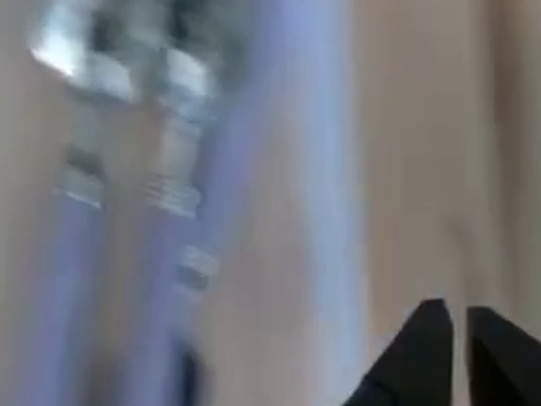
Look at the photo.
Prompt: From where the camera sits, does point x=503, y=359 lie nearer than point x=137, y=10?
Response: Yes.

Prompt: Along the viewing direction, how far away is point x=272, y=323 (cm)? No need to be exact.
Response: Looks like 21 centimetres.

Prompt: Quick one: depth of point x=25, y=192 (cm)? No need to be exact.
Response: The depth is 21 centimetres.

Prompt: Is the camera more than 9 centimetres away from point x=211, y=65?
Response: Yes.

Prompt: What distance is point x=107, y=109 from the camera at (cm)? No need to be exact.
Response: Its depth is about 20 centimetres.

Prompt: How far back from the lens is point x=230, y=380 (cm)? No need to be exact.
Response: 21 centimetres.

